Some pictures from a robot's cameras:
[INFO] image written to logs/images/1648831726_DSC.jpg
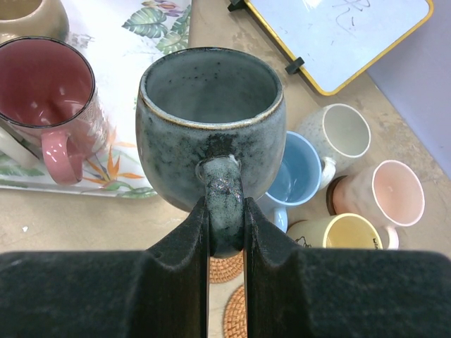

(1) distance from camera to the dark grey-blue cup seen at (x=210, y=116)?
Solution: Relative to the camera, the dark grey-blue cup seen at (x=210, y=116) sits at a depth of 7.9 in.
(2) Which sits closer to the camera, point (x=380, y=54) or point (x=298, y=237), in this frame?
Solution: Measured from the camera, the closer of point (x=380, y=54) and point (x=298, y=237) is point (x=298, y=237).
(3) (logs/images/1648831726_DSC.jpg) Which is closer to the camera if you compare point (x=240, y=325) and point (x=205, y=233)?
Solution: Comparing how far point (x=240, y=325) and point (x=205, y=233) are from the camera, the nearer is point (x=205, y=233).
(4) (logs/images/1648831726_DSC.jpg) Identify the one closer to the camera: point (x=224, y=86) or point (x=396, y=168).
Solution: Between point (x=224, y=86) and point (x=396, y=168), the lens is nearest to point (x=224, y=86).
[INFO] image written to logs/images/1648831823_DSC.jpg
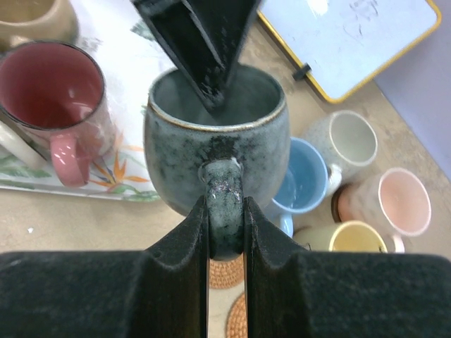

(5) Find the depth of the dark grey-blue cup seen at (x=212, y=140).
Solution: The dark grey-blue cup seen at (x=212, y=140) sits 5.2 in from the camera.
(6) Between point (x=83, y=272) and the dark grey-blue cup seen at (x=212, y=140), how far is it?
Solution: Measured point to point, the dark grey-blue cup seen at (x=212, y=140) and point (x=83, y=272) are 4.1 in apart.
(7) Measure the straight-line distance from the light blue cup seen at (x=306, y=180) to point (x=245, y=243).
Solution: Taking depth into account, the light blue cup seen at (x=306, y=180) and point (x=245, y=243) are 10.6 in apart.
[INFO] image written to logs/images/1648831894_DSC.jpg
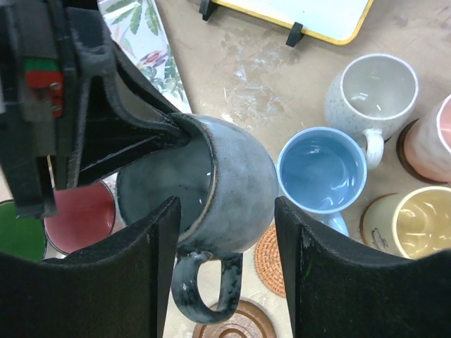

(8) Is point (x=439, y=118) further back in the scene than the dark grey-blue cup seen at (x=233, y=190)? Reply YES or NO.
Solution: YES
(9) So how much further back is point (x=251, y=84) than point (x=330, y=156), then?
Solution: The extra depth of point (x=251, y=84) over point (x=330, y=156) is 2.1 in.
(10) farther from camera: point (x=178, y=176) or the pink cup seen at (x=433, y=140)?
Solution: Of the two, point (x=178, y=176) and the pink cup seen at (x=433, y=140), the farther is the pink cup seen at (x=433, y=140).
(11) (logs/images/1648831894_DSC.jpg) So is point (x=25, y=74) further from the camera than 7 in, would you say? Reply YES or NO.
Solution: NO
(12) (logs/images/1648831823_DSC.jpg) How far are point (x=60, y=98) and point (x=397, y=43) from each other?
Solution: Point (x=60, y=98) and point (x=397, y=43) are 19.4 in apart.
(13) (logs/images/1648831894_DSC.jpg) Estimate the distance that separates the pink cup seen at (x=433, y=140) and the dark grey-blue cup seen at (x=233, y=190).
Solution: The 3D distance between the pink cup seen at (x=433, y=140) and the dark grey-blue cup seen at (x=233, y=190) comes to 9.7 in.
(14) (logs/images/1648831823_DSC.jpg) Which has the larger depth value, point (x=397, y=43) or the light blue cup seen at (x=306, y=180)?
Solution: Comparing point (x=397, y=43) with the light blue cup seen at (x=306, y=180), the object at greater depth is point (x=397, y=43).
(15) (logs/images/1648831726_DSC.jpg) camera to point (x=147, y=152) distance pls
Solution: The camera is separated from point (x=147, y=152) by 6.0 in.
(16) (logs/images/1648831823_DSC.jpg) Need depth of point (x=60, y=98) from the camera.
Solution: The distance from the camera to point (x=60, y=98) is 12.6 in.
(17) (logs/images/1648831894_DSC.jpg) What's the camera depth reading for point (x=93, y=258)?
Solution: Point (x=93, y=258) has a depth from the camera of 2.7 in.
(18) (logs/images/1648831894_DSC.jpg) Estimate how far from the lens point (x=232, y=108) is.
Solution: The depth of point (x=232, y=108) is 16.2 in.
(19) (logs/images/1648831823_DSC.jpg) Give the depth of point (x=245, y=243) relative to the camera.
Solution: Point (x=245, y=243) appears at a camera distance of 4.6 in.
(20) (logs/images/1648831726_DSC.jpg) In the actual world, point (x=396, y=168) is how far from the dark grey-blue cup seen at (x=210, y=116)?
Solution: The straight-line distance between point (x=396, y=168) and the dark grey-blue cup seen at (x=210, y=116) is 11.8 in.
